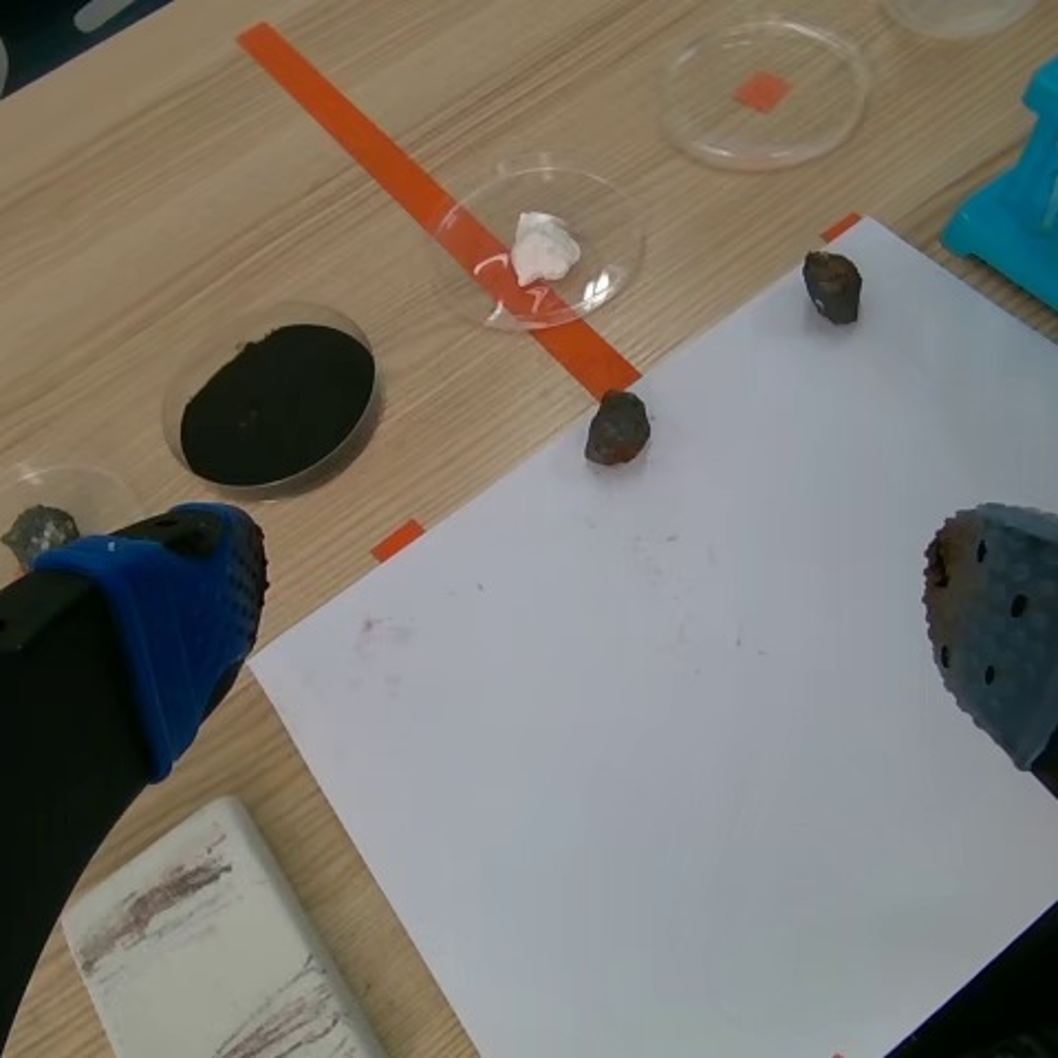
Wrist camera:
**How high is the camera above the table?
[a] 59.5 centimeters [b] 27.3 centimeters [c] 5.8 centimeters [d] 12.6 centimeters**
[b] 27.3 centimeters

